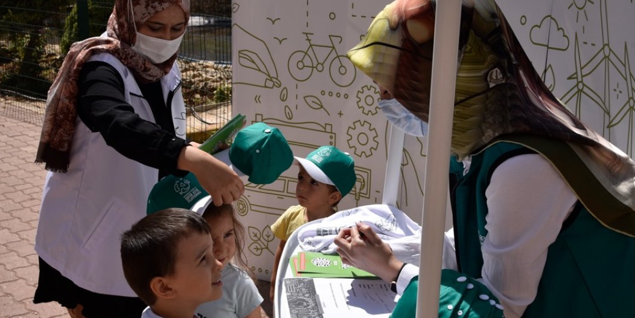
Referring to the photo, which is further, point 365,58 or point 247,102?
point 247,102

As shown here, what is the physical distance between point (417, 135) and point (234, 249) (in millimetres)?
726

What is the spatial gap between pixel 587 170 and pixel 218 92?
5.75m

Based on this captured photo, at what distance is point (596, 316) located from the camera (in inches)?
57.2

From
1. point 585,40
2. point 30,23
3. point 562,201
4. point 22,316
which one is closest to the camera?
point 562,201

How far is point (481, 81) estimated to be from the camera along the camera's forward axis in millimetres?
1496

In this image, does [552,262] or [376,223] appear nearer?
[552,262]

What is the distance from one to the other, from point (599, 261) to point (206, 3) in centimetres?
539

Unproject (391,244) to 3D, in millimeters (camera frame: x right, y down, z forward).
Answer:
(221, 256, 2070)

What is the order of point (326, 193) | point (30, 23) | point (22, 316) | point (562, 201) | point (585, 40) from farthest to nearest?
1. point (30, 23)
2. point (22, 316)
3. point (326, 193)
4. point (585, 40)
5. point (562, 201)

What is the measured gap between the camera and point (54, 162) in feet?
7.84

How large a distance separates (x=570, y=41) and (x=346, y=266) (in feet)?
3.38

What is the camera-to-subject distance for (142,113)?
7.93ft

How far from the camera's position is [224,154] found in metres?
2.03

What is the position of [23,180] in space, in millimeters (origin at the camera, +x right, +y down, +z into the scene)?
(-2769, 202, 6386)

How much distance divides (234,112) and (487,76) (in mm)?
2857

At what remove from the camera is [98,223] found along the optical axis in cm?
244

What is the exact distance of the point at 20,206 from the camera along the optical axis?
5740 mm

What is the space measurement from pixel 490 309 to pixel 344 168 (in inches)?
77.0

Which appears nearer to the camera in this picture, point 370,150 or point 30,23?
point 370,150

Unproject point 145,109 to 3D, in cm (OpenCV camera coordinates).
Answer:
(-61, -18, 243)

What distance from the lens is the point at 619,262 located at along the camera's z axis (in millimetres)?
1448

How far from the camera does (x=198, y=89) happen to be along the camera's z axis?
22.7 ft
